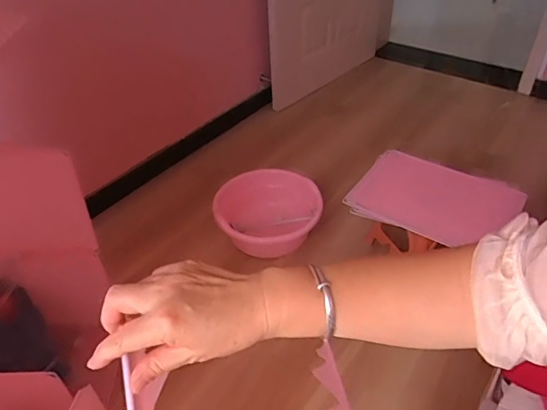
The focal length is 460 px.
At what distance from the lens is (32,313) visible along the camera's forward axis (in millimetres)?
1312

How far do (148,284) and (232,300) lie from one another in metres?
0.062

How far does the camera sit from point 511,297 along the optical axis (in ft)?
0.973

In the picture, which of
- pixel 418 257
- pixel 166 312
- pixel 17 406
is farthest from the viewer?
pixel 17 406

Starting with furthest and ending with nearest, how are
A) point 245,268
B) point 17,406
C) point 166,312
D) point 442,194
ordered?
point 245,268 > point 442,194 > point 17,406 > point 166,312

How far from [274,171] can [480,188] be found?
754 millimetres

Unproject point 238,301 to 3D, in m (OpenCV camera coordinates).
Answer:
(-0.025, 0.068, 0.318)

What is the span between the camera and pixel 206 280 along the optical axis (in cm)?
32.9

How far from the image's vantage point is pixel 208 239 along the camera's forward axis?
7.202 feet

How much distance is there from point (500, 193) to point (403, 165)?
32.1cm

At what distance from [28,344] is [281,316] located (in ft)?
4.116

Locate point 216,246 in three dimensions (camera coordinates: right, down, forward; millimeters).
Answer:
(-277, 201, 2217)

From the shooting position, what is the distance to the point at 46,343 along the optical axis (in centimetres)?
133.3

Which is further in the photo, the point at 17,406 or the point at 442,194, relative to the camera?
the point at 442,194

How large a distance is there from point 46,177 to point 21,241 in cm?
21.9

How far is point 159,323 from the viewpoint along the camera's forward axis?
0.304 m

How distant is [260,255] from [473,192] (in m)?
0.763

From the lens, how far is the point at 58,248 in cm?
127.2

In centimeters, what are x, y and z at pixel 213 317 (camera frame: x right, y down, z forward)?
(-4.1, 7.7, 31.1)

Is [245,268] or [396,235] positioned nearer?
[396,235]

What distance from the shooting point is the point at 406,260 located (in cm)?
33.7

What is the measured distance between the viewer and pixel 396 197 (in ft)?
4.888

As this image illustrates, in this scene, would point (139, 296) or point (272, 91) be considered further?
point (272, 91)
